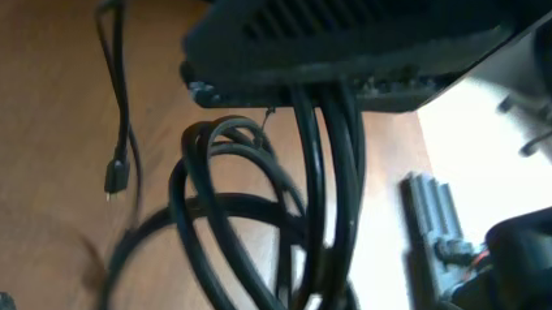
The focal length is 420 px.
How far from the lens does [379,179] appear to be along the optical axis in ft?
1.925

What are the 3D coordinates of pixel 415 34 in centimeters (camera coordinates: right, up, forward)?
(3.4, 3.0, 11.0)

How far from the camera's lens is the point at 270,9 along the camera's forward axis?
112 mm

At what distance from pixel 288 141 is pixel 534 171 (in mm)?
2227

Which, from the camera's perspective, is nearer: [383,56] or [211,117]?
[383,56]

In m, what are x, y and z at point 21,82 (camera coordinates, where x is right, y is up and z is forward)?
(-0.318, 0.091, 0.498)

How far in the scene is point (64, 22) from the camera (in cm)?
60.1

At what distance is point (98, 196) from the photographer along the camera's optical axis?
42.7 centimetres

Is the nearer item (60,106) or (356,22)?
(356,22)

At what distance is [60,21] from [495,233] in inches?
24.16

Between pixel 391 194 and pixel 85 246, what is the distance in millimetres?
383

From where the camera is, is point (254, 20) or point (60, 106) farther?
point (60, 106)

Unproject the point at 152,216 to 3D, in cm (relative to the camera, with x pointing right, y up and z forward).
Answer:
(-12.8, -6.4, 42.7)

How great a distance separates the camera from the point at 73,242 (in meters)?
0.385

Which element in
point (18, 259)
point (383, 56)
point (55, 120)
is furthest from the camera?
point (55, 120)

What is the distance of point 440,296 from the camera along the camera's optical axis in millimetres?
448

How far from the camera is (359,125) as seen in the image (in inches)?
5.10

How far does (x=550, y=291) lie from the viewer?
13.12 inches

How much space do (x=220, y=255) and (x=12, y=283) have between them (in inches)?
7.57

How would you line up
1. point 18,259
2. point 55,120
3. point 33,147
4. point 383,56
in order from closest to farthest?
point 383,56 → point 18,259 → point 33,147 → point 55,120

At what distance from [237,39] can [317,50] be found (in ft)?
0.067

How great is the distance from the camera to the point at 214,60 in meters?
0.108

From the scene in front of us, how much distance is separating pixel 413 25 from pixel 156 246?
360mm
